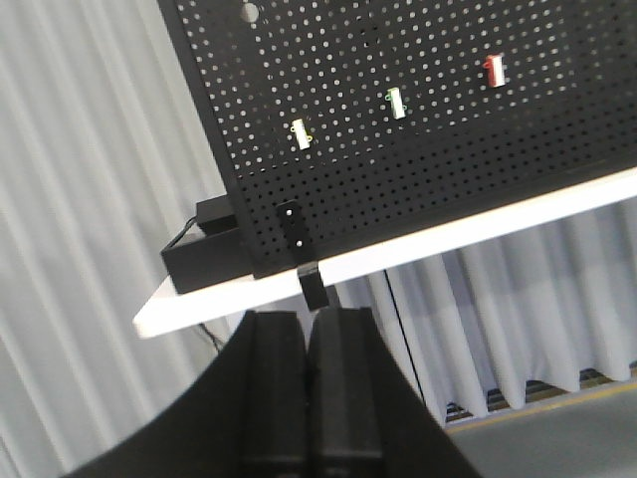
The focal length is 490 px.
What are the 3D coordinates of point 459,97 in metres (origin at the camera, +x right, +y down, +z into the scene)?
(0.192, -0.153, 0.628)

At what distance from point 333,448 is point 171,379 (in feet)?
4.964

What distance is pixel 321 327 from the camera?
0.111 metres

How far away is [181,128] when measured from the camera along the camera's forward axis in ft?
4.479

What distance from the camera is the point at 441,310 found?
1.383 meters

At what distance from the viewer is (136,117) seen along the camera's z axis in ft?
4.382

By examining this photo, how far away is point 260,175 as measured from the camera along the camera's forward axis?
654 millimetres

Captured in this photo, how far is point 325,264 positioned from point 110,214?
0.947 metres

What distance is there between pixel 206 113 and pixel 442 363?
3.684 feet

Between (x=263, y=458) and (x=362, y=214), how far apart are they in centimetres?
59.5

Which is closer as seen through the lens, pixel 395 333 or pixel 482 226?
pixel 482 226

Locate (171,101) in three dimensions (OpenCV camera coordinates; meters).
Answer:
(-0.376, -0.319, 1.349)

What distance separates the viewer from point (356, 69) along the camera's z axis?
2.043 ft

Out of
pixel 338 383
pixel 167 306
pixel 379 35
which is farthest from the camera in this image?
pixel 167 306

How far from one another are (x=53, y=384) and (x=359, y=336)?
1667mm

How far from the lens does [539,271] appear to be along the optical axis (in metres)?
1.355

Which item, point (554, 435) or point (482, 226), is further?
point (554, 435)

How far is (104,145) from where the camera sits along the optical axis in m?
1.361

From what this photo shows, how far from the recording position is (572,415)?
1370 millimetres

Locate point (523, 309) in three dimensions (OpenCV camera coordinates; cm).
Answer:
(61.2, 26.3, 141.2)

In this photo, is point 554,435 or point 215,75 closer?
point 215,75

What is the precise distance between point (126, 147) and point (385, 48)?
964 mm

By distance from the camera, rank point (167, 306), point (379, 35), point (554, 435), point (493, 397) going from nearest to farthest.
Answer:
1. point (379, 35)
2. point (167, 306)
3. point (554, 435)
4. point (493, 397)
